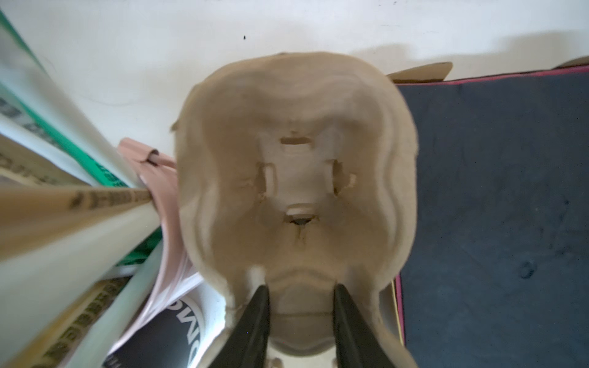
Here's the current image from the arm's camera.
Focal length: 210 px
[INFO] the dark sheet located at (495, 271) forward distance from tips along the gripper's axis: 3.7cm
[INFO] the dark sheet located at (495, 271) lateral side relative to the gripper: Right
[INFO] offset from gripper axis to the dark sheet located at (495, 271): Right 13.3cm, then down 2.5cm
